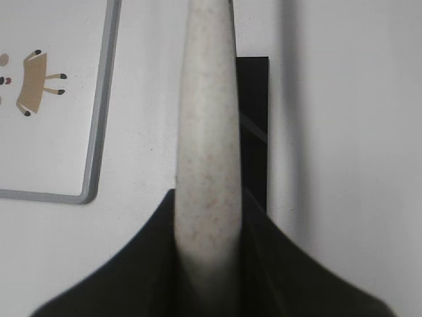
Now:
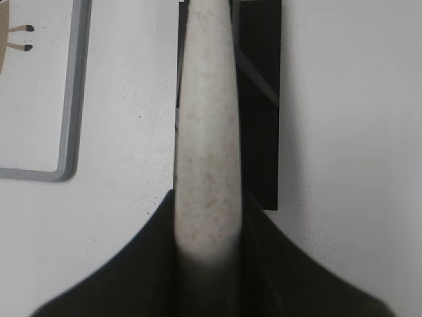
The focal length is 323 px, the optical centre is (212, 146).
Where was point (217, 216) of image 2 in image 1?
moved
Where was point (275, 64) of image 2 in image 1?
[264, 108]
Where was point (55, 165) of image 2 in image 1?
[80, 190]
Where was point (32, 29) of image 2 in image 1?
[65, 77]
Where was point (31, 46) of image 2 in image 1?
[64, 91]
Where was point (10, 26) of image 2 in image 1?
[47, 74]
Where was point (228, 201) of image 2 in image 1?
moved
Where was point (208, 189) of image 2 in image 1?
moved
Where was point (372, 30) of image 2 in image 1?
[343, 81]
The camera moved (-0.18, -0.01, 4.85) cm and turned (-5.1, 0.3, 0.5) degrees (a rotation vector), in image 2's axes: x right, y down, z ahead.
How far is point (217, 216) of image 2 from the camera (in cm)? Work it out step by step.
In image 1: it moved, so can't triangulate
Estimated depth ≈ 8.6 cm
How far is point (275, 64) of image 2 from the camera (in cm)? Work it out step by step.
In image 1: (264, 108)
Lens distortion: small
Corrected for the turn = (264, 108) rotated by (5.1, -0.3, -0.5) degrees = (263, 78)
Shift in y = 78 - 64 = 14 px
Pixels from centre = 78 - 146 = -68 px
Depth = (focal length × move down - pixels from centre × move ahead) / shift = (323 × (-0.01) - (-68) × 4.85) / 14 = (-3.23 - (-329.8)) / 14 = 326.57 / 14 = 23.3 cm
